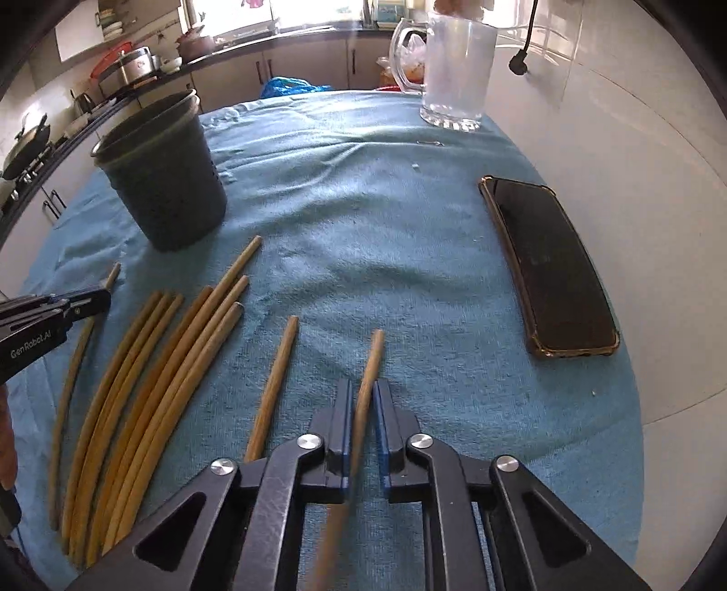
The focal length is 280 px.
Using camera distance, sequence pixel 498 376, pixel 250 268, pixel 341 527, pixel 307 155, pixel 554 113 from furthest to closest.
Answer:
pixel 554 113 > pixel 307 155 > pixel 250 268 > pixel 498 376 > pixel 341 527

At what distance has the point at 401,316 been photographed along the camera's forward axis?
0.149 m

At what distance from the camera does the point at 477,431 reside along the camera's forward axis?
0.388 feet

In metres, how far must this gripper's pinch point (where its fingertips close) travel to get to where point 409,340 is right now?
0.037

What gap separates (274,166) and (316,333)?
17.3 cm

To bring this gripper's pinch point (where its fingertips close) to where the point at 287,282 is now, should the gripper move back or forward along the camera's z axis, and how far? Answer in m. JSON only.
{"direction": "forward", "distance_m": 0.031}

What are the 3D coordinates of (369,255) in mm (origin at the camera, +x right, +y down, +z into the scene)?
(7, -36, 169)

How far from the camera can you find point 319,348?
0.141 metres

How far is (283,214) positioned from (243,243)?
1.42 inches

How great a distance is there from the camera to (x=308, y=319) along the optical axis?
14.9 centimetres

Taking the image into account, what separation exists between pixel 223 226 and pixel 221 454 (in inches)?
6.20

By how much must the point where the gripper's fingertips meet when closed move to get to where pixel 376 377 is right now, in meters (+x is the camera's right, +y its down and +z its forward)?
(0.008, -0.006, 0.003)

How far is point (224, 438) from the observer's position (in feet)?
0.385

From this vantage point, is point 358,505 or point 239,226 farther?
point 239,226

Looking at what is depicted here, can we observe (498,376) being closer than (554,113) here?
Yes

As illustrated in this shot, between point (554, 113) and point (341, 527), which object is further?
point (554, 113)

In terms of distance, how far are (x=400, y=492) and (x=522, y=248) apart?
0.172 m

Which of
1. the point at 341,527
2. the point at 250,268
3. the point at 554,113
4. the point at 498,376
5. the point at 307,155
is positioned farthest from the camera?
the point at 554,113

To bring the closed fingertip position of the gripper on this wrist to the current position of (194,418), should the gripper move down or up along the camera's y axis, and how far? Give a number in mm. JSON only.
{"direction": "down", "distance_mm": 18}

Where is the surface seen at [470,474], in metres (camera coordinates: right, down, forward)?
(0.030, 0.042, 0.061)

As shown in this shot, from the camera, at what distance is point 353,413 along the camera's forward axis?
12.4cm

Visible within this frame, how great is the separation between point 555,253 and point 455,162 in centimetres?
12.8

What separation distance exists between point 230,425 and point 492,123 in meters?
0.439

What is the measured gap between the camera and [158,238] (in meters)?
0.165

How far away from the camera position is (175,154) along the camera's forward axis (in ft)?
0.402

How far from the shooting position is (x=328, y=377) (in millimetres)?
134

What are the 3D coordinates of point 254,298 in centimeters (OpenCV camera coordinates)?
(-6.0, -0.9, 15.6)
